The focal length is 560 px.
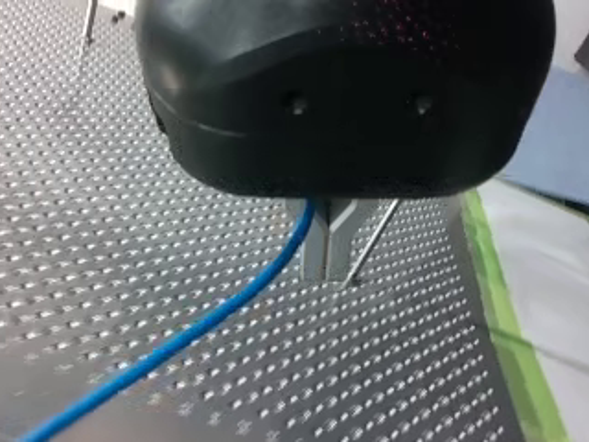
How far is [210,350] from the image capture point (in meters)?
0.399

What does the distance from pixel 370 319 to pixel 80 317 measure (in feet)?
0.820

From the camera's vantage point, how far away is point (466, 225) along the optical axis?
750 mm

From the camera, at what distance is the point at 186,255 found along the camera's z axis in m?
0.476

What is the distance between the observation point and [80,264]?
1.366 ft

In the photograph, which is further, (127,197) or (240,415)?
(127,197)

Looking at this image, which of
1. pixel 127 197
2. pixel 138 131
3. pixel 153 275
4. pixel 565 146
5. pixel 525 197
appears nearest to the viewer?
pixel 153 275

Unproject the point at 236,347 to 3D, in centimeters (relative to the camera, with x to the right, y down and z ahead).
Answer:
(-4.3, 9.4, 41.5)

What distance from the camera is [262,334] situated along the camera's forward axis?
1.429 feet

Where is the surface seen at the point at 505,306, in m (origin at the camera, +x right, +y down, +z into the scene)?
(0.231, 0.094, 0.617)

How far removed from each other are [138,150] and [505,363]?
419 mm

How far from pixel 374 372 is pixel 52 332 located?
0.244m

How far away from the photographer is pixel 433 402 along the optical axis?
44.9cm

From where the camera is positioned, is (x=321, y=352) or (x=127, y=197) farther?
(x=127, y=197)

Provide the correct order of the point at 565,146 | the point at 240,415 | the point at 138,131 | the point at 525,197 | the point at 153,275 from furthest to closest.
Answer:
the point at 565,146, the point at 525,197, the point at 138,131, the point at 153,275, the point at 240,415

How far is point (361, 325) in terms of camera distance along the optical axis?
1.611 feet

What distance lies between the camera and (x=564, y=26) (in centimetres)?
149.8

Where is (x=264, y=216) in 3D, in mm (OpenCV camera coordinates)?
(-31, -5, 571)

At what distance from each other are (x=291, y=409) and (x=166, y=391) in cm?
8.8

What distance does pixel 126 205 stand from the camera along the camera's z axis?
498 mm

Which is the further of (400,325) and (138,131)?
(138,131)

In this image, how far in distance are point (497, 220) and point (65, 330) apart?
634 mm

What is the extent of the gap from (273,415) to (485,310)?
31.0cm
